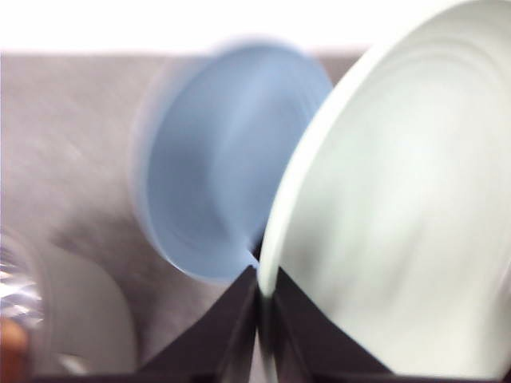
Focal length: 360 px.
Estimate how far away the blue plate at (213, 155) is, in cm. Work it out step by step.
Real size ≈ 17.7 cm
Edge pixels: (170, 261), (264, 44)
Apparent size = √((264 - 170)² + (261 - 44)²) = 236 px
Depth = focal length · real size / apparent size = 360 · 17.7 / 236 = 27.0 cm
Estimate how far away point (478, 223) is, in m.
0.163
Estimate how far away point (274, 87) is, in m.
0.298
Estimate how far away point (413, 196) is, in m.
0.148
